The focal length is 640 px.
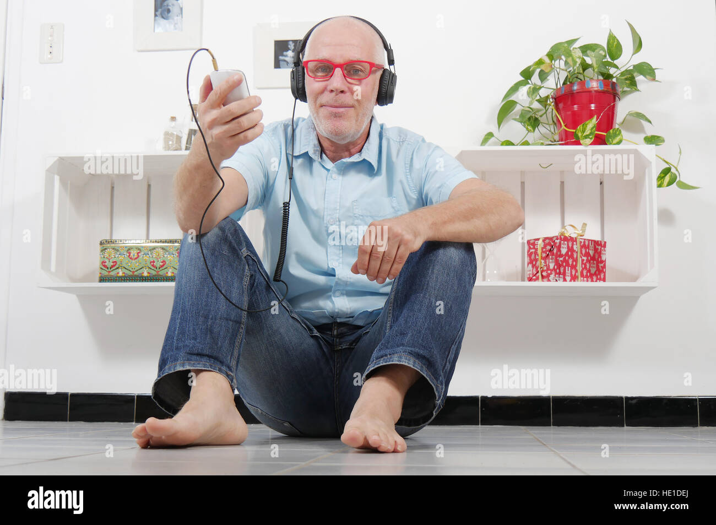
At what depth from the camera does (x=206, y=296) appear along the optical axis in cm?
91

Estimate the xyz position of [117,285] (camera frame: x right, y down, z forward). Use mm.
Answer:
(-673, 63, 1791)

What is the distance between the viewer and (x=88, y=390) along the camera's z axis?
195cm

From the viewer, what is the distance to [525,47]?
77.0 inches

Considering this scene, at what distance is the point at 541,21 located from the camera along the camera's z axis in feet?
6.43

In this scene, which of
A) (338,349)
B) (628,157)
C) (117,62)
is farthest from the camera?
(117,62)

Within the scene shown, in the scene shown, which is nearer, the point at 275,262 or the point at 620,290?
the point at 275,262

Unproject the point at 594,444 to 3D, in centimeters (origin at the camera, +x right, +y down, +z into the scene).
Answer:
(42, 32, 113)

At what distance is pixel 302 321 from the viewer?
109 centimetres

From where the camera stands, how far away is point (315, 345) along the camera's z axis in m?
1.09

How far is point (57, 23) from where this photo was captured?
2092 mm

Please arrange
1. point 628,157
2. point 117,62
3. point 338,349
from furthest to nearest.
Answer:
point 117,62, point 628,157, point 338,349

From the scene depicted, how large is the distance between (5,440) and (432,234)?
0.82 m

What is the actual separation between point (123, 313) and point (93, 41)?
0.89 metres

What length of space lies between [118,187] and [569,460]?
168 cm

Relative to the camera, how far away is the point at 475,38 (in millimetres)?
1969

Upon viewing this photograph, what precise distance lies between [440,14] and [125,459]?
1.69 meters

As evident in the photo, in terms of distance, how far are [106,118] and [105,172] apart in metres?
0.25

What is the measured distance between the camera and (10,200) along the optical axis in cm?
204

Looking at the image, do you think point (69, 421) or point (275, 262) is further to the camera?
point (69, 421)

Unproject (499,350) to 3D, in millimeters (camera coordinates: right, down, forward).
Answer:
(414, 258, 1874)

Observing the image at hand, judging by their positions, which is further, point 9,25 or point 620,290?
point 9,25

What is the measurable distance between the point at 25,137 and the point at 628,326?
196 centimetres
